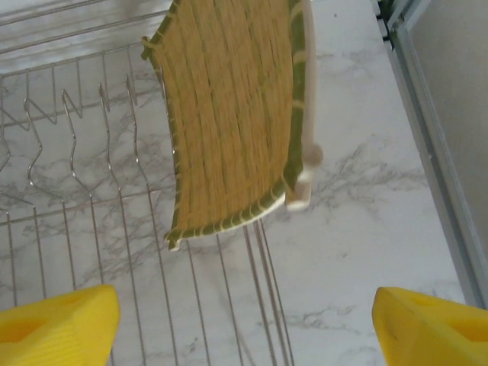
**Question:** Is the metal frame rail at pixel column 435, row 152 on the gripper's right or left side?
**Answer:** Right

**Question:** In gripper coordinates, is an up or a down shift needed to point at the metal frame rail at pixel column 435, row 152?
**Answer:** Down

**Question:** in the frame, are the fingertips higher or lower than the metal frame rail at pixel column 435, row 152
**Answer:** Lower

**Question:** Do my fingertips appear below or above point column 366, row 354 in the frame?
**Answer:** Above

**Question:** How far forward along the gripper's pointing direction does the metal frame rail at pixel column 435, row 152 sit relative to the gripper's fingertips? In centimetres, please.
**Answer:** 26.7 centimetres

